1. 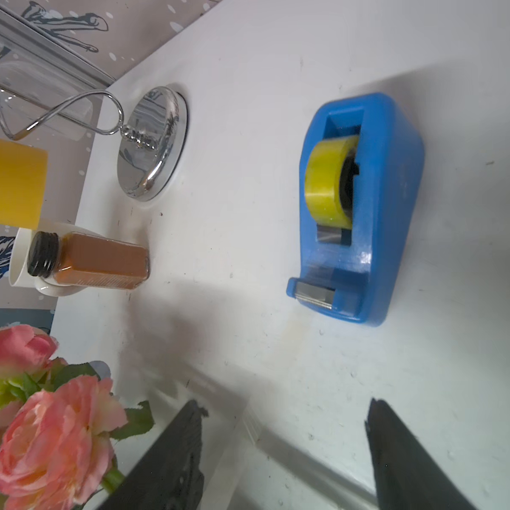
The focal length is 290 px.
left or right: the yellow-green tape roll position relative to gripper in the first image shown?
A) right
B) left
A
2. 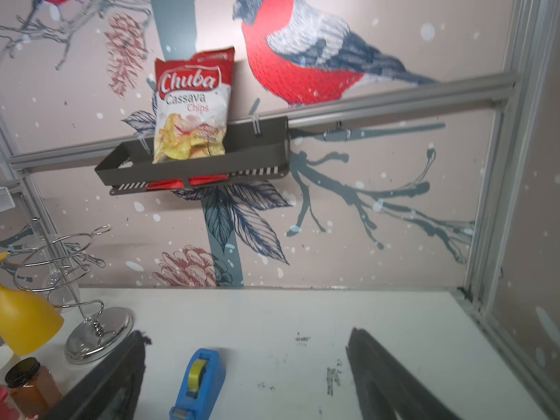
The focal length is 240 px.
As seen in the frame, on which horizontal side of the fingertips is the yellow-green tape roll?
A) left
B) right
A
